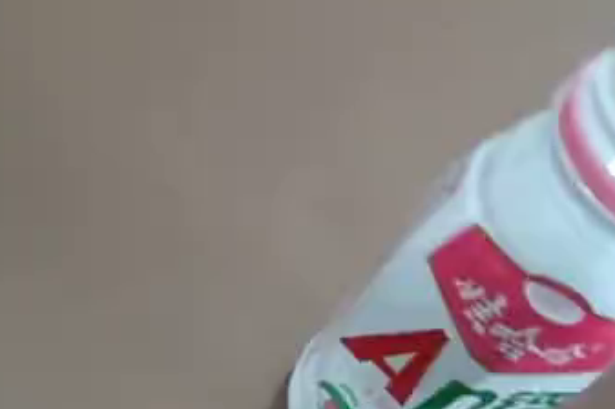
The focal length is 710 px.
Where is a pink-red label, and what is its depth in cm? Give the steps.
Location: (522, 324)
Endpoints: (429, 264), (597, 370)
Span in pixels = sqrt((597 - 429)^2 + (370 - 264)^2) = 199 px
True span ≈ 4.5 cm
Distance from the camera = focal length * true span / span in pixels = 710 * 4.5 / 199 = 16.1 cm
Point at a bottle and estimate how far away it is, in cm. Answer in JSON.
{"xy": [555, 241], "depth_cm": 14.2}
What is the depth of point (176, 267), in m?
0.282
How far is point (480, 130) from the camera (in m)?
0.375
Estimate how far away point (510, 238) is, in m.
0.148
